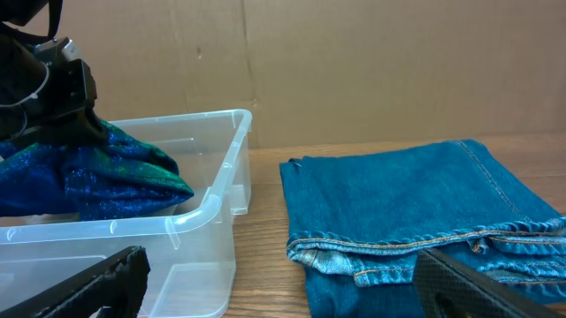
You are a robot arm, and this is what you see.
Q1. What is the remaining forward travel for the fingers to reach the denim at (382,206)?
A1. 21.1 cm

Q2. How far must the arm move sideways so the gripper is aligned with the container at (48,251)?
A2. left: 17.9 cm

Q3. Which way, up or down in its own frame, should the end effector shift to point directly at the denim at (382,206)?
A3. down

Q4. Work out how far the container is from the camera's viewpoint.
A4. 21.9 cm

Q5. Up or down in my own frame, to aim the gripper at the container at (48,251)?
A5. down

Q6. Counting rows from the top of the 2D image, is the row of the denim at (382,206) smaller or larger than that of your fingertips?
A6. smaller

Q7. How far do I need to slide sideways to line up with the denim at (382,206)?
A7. right: 11.8 cm

